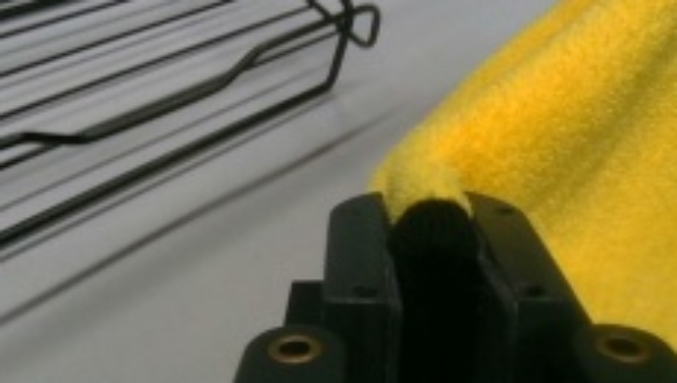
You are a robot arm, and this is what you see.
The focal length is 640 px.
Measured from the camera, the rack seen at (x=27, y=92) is 25.0 centimetres away.
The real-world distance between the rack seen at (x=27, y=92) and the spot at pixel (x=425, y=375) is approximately 22.5 centimetres.
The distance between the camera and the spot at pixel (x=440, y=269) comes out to 7.8 centimetres.
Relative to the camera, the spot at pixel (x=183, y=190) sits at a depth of 23.3 centimetres.
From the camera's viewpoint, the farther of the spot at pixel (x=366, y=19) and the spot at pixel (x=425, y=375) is the spot at pixel (x=366, y=19).
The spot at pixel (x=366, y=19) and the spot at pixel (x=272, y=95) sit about 8.1 centimetres from each other.
